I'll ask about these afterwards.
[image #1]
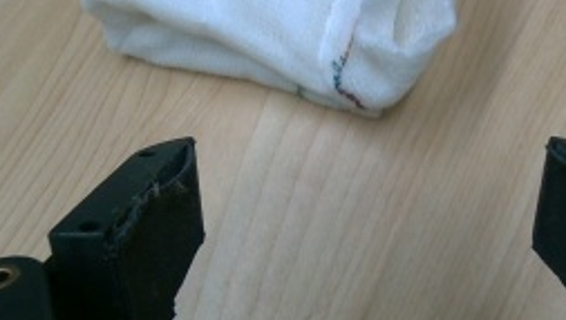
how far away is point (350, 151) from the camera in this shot 161 millimetres.
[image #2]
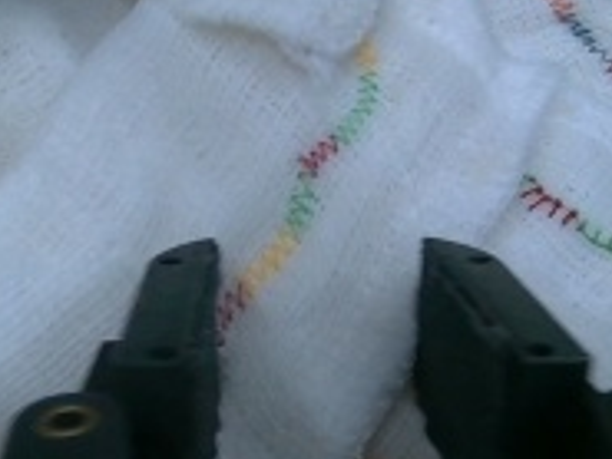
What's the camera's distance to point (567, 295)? 106 millimetres.
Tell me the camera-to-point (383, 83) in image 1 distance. 153 millimetres.
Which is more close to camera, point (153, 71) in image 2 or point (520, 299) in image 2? Point (520, 299) in image 2.
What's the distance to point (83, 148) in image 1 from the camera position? 196 millimetres.
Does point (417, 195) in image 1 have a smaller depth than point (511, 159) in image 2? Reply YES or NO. NO.
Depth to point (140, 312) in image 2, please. 77 millimetres.
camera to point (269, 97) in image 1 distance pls 180 millimetres.
